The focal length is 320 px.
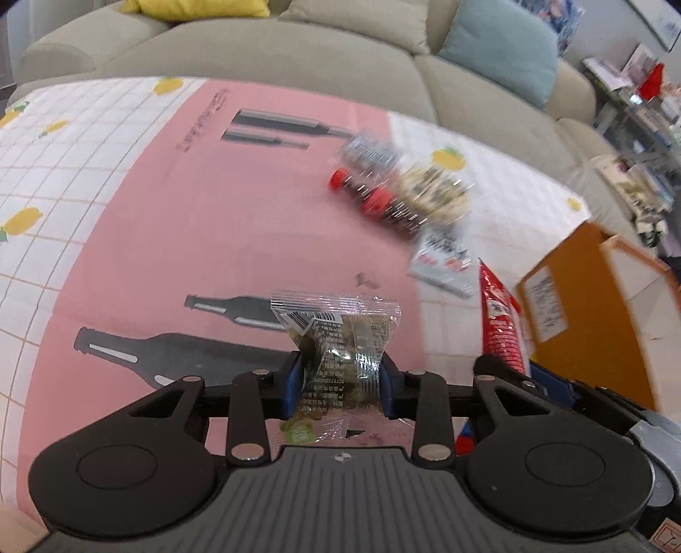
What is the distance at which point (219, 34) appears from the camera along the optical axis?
0.50 m

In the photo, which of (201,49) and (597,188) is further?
(597,188)

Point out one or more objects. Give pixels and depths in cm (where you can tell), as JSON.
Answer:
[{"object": "orange box", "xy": [596, 315], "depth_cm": 19.7}, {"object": "clear snack packet", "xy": [341, 340]}, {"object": "white packet", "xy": [445, 264], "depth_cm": 28.3}, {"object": "pink mat", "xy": [213, 213], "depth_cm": 25.1}, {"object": "lemon-print cloth", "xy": [51, 170]}]

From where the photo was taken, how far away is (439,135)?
1.474 ft

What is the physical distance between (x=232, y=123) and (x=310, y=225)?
18.6 centimetres

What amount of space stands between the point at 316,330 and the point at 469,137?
54.5 cm

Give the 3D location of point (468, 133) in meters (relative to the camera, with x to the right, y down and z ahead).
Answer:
(0.241, -0.286, 0.520)

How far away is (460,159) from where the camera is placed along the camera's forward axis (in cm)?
42.5

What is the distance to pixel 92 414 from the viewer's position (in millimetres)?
141

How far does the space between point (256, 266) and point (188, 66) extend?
0.45m

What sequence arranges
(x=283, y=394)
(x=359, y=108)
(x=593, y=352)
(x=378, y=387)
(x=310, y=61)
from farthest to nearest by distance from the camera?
(x=310, y=61), (x=359, y=108), (x=593, y=352), (x=378, y=387), (x=283, y=394)

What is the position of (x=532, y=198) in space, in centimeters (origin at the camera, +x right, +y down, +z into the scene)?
(31.2, -14.0, 43.8)

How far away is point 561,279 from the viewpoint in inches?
9.46

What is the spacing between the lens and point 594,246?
20.5 cm

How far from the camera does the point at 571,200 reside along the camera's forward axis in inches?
20.04

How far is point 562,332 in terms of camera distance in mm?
232

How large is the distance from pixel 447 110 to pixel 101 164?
61.4 centimetres

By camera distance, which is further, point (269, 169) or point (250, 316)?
point (269, 169)
